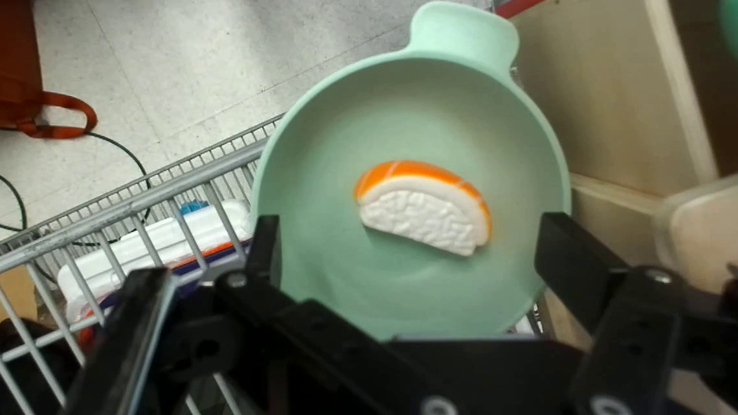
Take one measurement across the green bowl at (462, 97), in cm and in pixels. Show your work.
True size ≈ 11.6 cm
Opposite edges: (335, 73), (519, 320)
Size in the image = √((519 - 335)² + (320 - 73)²) = 308 px
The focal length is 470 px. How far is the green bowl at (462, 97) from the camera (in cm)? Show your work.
Distance from the camera = focal length × true size / size in the image = 470 × 11.6 / 308 = 17.7 cm
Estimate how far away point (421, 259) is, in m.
0.211
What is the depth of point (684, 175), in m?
0.125
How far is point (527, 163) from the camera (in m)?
0.179
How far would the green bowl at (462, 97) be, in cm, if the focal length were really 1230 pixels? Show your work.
Distance from the camera = focal length × true size / size in the image = 1230 × 11.6 / 308 = 46.3 cm
